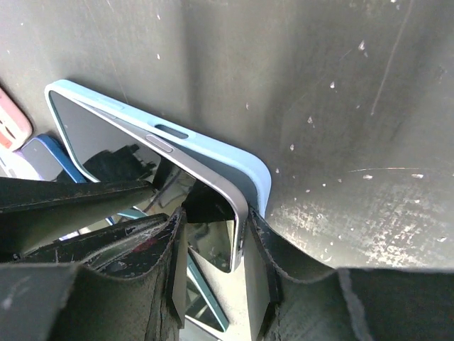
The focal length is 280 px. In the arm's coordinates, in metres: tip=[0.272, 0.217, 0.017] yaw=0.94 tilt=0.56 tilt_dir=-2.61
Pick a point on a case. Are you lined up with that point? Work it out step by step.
Case: pixel (213, 146)
Where the gripper would land: (219, 210)
Error right in the picture ~ -0.005 m
Error up in the picture ~ 0.039 m
Picture right, in the arm's axes = (cos(yaw), sin(yaw)) = (cos(0.94), sin(0.94)) = (0.590, 0.808)
Picture up, in the arm's axes = (-sin(yaw), cos(yaw)) = (-0.808, 0.590)
Move = error right * picture right + error up * picture up = -0.005 * (0.590, 0.808) + 0.039 * (-0.808, 0.590) = (-0.034, 0.019) m
New position = tip + move = (0.272, 0.217) + (-0.034, 0.019) = (0.238, 0.236) m
Length of the move = sqrt((-0.034)**2 + 0.019**2) = 0.039 m
Lined up (within 0.02 m)? 0.039 >= 0.02, so no
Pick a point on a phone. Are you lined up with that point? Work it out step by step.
Phone: pixel (106, 142)
Where the gripper would land: (219, 210)
Error right in the picture ~ -0.075 m
Error up in the picture ~ 0.021 m
Picture right, in the arm's axes = (cos(yaw), sin(yaw)) = (cos(0.94), sin(0.94)) = (0.590, 0.808)
Picture up, in the arm's axes = (-sin(yaw), cos(yaw)) = (-0.808, 0.590)
Move = error right * picture right + error up * picture up = -0.075 * (0.590, 0.808) + 0.021 * (-0.808, 0.590) = (-0.061, -0.048) m
New position = tip + move = (0.272, 0.217) + (-0.061, -0.048) = (0.211, 0.169) m
Length of the move = sqrt((-0.061)**2 + (-0.048)**2) = 0.078 m
Lined up (within 0.02 m)? 0.078 >= 0.02, so no
